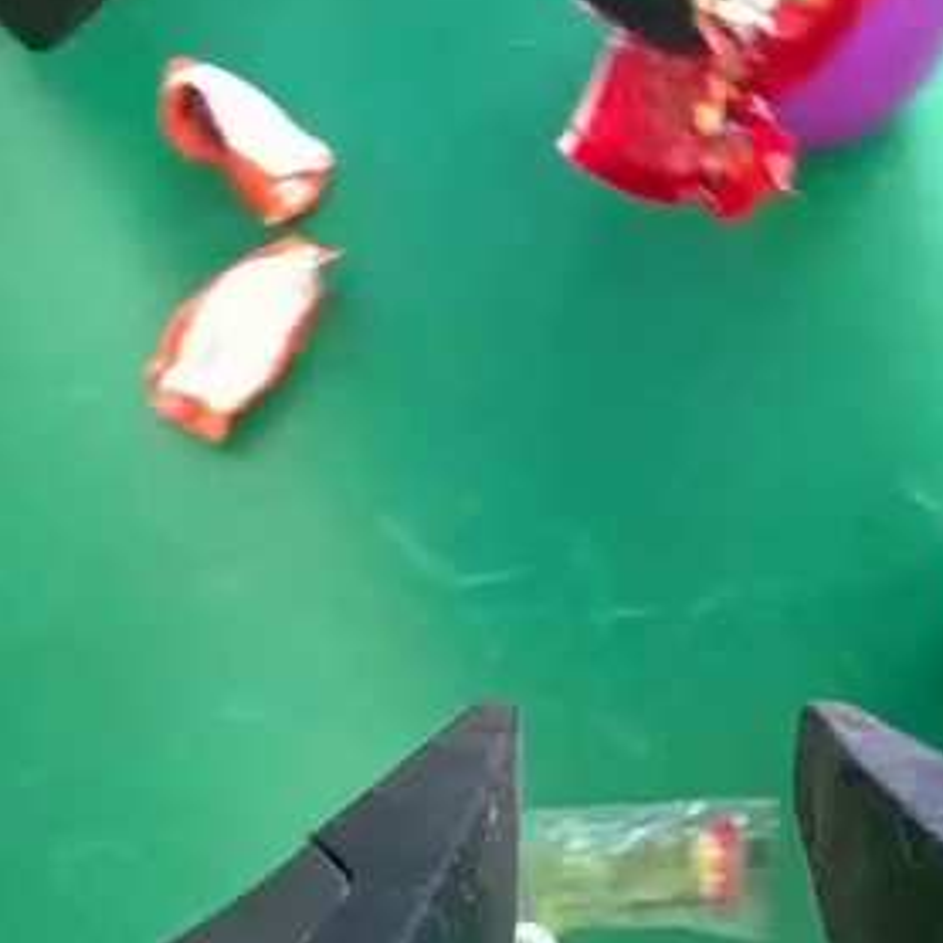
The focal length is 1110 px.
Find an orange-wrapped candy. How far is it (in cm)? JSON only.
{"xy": [232, 130], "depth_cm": 39.5}
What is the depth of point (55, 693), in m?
0.347
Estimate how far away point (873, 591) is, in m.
0.348
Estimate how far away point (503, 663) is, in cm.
34.4
